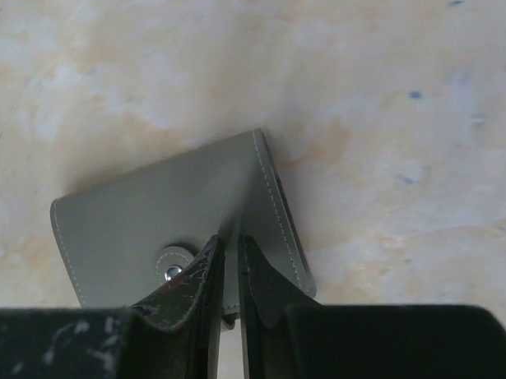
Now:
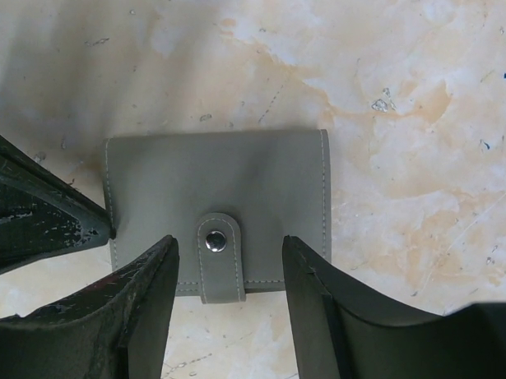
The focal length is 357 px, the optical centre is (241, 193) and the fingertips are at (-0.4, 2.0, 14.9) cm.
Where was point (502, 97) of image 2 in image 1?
[415, 120]
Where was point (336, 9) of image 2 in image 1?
[199, 60]
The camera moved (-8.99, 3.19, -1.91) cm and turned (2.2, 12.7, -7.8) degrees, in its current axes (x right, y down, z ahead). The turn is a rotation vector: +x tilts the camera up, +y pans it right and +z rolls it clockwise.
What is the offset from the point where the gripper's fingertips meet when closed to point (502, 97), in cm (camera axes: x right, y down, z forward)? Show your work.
Same point in image 1: (415, 120)
Lens distortion: small
Without the rotation = (415, 120) rotated by (-2.2, -12.7, 7.8) degrees = (331, 156)
Parallax in x = 331 - 502 = -171 px
Pixels from centre = 331 - 241 = 90 px
Depth = (focal length * move right - pixels from centre * move ahead) / parallax = (357 * (-8.99) - 90 * (-1.91)) / (-171) = (-3209.43 - (-171.9)) / (-171) = -3037.53 / (-171) = 17.8 cm
Right of the camera: about 13.2 cm
Down from the camera: about -4.8 cm
From the fingertips = (right, down, depth) - fingertips = (13.2, -4.8, 17.8) - (-0.4, 2.0, 14.9) = (13.6, -6.8, 2.9) cm
If I closed now, would that point be between the fingertips? no
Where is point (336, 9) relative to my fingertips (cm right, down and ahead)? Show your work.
Same point in image 1: (199, 60)
Lens distortion: small
Without the rotation = (199, 60) rotated by (-2.2, -12.7, 7.8) degrees = (135, 60)
Parallax in x = 135 - 336 = -201 px
Pixels from centre = 135 - 241 = -106 px
Depth = (focal length * move right - pixels from centre * move ahead) / parallax = (357 * (-8.99) - (-106) * (-1.91)) / (-201) = (-3209.43 - 202.46) / (-201) = -3411.89 / (-201) = 17.0 cm
Right of the camera = (x - centre x) * depth / focal length = (336 - 241) * 17.0 / 357 = 4.5 cm
Down from the camera = (y - centre y) * depth / focal length = (9 - 193) * 17.0 / 357 = -8.8 cm
From the fingertips = (right, down, depth) - fingertips = (4.5, -8.8, 17.0) - (-0.4, 2.0, 14.9) = (4.9, -10.8, 2.1) cm
If I closed now, would that point be between the fingertips? no
